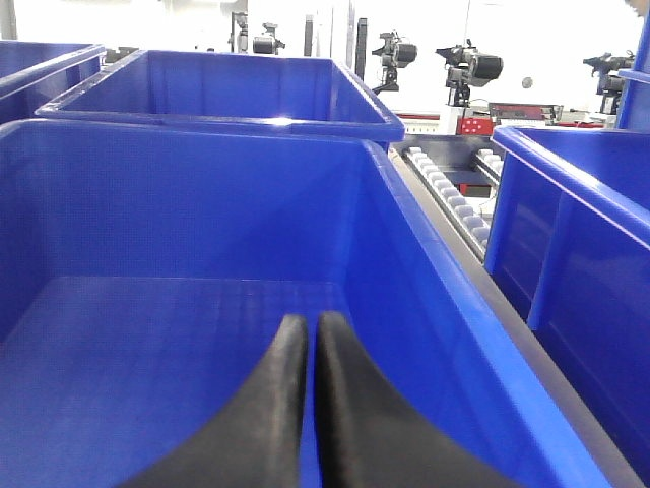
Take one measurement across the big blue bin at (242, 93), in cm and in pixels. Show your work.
Actual span ≈ 38.6 cm
Edges: (88, 79), (384, 106)
Span in pixels = √((384 - 88)² + (106 - 79)²) = 297 px
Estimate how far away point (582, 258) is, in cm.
40.6
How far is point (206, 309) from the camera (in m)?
0.479
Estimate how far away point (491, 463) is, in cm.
20.1
